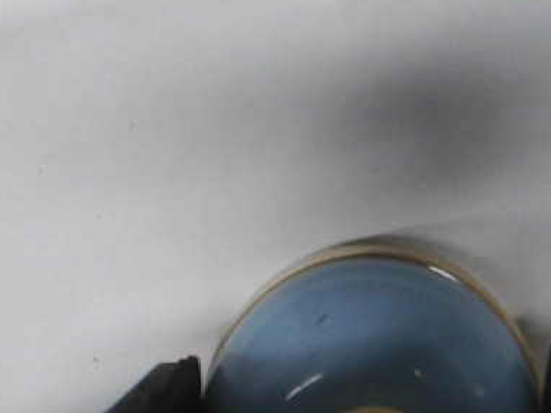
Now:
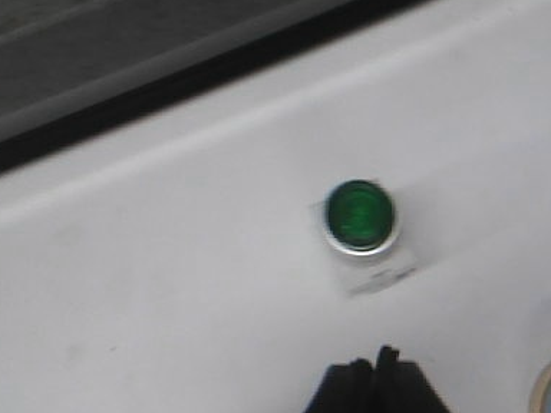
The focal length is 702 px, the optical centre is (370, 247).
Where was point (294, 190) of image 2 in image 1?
out of view
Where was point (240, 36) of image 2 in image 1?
out of view
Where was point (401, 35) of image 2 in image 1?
out of view
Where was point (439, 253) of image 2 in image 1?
out of view
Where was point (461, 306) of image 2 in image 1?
out of view
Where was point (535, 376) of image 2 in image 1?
out of view
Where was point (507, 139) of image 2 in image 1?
out of view
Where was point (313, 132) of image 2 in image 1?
out of view
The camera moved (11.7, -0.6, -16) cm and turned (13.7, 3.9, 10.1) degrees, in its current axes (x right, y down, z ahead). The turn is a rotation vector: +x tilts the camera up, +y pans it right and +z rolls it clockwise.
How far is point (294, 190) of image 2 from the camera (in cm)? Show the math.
Match in image 1: out of view, so can't triangulate
Estimated depth: about 31.5 cm
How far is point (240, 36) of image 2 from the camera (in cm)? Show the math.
Match in image 1: out of view, so can't triangulate
Estimated depth: about 29.1 cm
